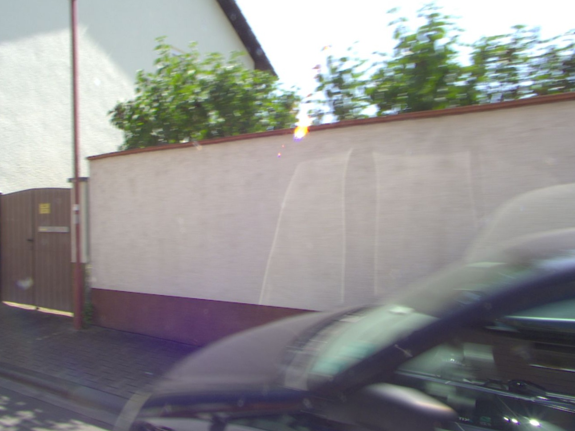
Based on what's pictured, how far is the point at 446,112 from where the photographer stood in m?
3.73

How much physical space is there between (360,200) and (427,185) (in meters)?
0.58

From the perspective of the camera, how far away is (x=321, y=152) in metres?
4.27

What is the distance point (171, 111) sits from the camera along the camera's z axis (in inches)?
207

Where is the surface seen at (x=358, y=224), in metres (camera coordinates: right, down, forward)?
(0.65, 0.08, 4.13)

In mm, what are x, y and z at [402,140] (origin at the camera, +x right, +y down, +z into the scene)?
(1003, -637, 3970)

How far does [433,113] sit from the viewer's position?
3765mm

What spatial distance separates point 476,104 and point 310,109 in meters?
1.66

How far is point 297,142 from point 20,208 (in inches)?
195

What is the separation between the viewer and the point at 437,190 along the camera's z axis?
3838mm

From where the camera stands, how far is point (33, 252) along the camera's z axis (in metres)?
6.50

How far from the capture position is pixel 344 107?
4820 millimetres

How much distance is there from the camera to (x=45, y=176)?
25.2 ft

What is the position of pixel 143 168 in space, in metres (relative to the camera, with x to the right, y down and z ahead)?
(-1.77, -0.55, 5.21)

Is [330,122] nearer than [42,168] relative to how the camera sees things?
Yes

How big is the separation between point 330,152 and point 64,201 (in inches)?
163

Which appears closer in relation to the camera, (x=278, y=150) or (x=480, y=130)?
(x=480, y=130)

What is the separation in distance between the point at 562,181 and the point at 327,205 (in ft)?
6.00

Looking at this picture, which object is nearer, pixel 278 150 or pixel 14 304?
pixel 278 150

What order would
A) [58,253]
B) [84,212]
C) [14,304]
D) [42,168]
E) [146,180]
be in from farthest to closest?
[42,168] > [14,304] > [58,253] > [84,212] > [146,180]

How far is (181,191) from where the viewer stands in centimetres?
499

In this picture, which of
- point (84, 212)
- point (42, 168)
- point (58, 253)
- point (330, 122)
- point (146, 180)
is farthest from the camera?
point (42, 168)

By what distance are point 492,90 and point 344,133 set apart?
148 centimetres
